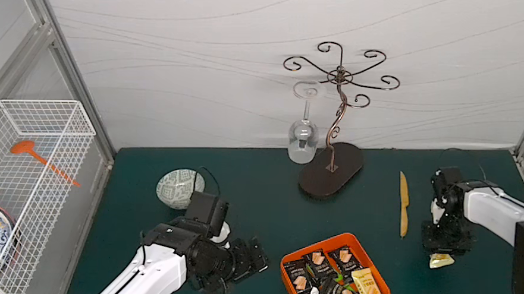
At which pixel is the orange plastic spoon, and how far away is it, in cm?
(22, 147), 79.3 cm
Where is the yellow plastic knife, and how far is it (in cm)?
(404, 191), 114.4 cm
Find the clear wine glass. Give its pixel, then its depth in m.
(304, 138), 0.972 m
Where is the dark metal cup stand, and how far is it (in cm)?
(335, 163), 116.6 cm
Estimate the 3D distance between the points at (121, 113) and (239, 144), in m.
0.324
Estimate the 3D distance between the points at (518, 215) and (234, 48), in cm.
70.3
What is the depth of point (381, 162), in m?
1.236
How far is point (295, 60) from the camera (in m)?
0.959
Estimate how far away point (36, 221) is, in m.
0.649
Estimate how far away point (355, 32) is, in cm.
100.7
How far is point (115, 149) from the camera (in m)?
1.246
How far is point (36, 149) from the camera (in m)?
0.798
